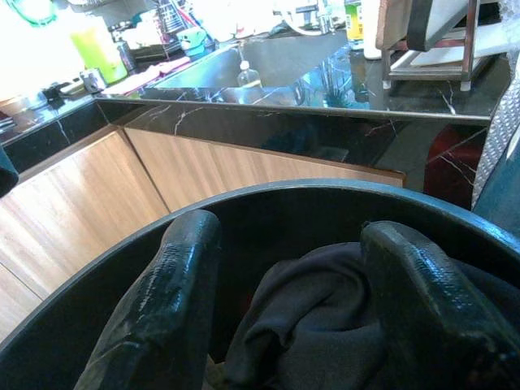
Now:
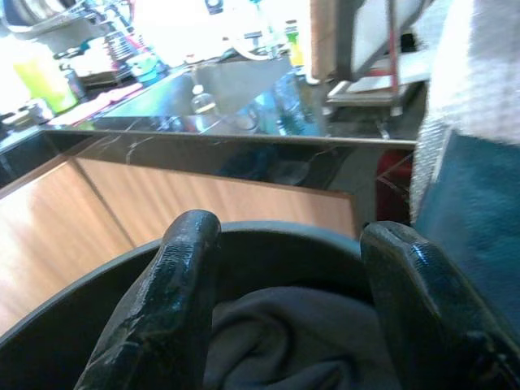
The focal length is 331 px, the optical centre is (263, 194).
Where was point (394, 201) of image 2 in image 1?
[455, 180]
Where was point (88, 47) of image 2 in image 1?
[140, 20]
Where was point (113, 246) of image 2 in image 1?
[153, 216]
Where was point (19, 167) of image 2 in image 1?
[74, 134]
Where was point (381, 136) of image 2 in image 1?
[446, 112]
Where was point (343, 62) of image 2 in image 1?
[417, 28]
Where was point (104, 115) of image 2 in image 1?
[154, 86]
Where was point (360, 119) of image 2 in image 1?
[423, 95]
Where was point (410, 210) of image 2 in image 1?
[474, 190]
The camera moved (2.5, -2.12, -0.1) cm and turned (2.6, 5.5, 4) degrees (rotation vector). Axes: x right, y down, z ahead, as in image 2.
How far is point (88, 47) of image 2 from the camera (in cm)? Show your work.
Match in image 1: (140, 20)
Lens distortion: small
Without the rotation = (140, 20) rotated by (-2.6, -5.5, -4) degrees = (94, 42)
Shift in x = 94 - 88 = 6 px, too small to triangulate
Estimated depth: about 138.9 cm
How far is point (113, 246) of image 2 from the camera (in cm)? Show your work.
Match in image 1: (153, 216)
Lens distortion: small
Without the rotation = (153, 216) rotated by (-2.6, -5.5, -4) degrees = (118, 241)
Shift in x = 118 - 113 = 5 px, too small to triangulate
Estimated depth: about 132.7 cm
